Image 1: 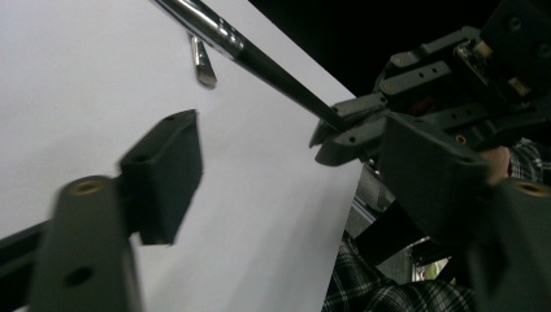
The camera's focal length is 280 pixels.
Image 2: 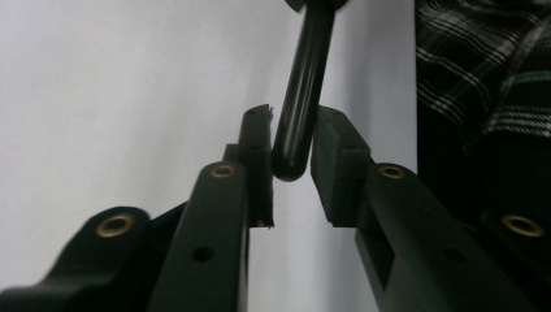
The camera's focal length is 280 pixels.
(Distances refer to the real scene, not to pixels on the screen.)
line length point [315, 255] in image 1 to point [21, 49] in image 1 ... 11 inches.
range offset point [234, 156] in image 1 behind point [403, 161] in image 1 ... 6 inches.
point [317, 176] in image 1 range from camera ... 12 inches.
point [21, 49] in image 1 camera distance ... 8 inches.
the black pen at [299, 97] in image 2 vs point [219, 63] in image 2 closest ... The black pen at [299, 97] in image 2.
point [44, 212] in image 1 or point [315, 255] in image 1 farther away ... Point [315, 255] in image 1.
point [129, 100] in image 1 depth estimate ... 9 inches.
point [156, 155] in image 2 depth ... 8 inches.
